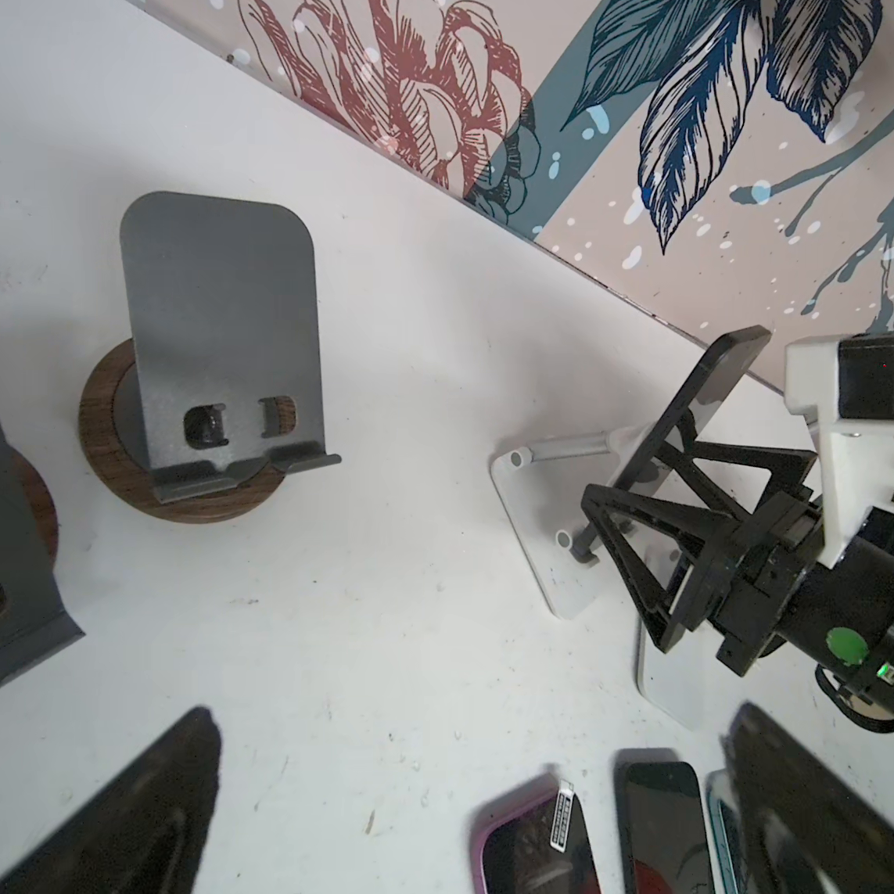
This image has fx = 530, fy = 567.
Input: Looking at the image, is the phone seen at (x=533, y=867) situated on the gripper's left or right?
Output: Right for the phone seen at (x=533, y=867).
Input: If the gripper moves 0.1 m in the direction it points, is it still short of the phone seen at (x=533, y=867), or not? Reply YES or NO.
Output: NO
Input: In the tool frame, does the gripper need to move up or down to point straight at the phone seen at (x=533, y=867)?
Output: You'd move down.
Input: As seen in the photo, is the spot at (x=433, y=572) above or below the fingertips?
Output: In the photo, the spot at (x=433, y=572) is above the fingertips.
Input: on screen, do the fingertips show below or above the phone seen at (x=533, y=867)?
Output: In the photo, the fingertips are above the phone seen at (x=533, y=867).
